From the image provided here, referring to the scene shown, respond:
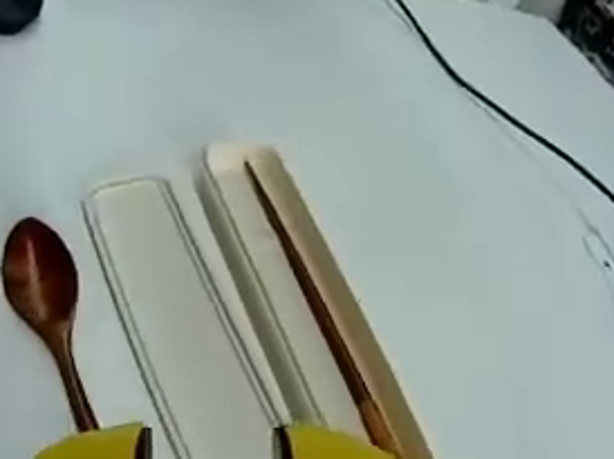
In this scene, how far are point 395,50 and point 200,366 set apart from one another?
0.423 metres

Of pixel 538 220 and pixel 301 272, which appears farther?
pixel 538 220

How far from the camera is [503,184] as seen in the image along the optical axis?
0.436 meters

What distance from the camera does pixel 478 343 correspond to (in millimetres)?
313

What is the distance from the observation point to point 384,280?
0.312m

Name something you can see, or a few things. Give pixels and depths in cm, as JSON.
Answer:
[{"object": "cutlery case", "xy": [370, 350], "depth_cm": 25.4}, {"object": "flat case lid", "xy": [180, 357], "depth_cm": 23.2}, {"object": "white worktop", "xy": [471, 276], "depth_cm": 34.7}, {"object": "wooden spoon", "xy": [43, 294], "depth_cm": 20.9}]

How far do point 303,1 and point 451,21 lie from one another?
27.2 cm

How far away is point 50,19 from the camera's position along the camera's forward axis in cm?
34.7

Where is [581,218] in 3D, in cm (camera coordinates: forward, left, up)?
(47.1, -31.2, 1.0)

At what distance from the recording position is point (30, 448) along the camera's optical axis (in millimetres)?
176

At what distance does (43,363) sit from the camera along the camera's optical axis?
201 millimetres

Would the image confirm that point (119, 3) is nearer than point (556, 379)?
No

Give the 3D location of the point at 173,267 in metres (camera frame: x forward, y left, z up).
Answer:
(0.259, 0.074, -0.022)

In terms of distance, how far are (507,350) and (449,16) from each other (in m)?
0.536

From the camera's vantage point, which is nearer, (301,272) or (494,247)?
(301,272)

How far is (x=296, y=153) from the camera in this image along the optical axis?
1.152 ft

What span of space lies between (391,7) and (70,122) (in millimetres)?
472

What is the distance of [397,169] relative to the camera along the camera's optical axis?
38.5 cm
